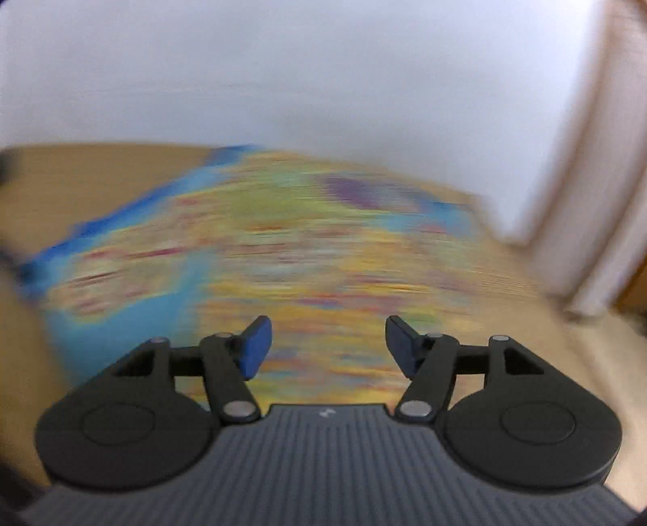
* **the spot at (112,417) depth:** 5 centimetres
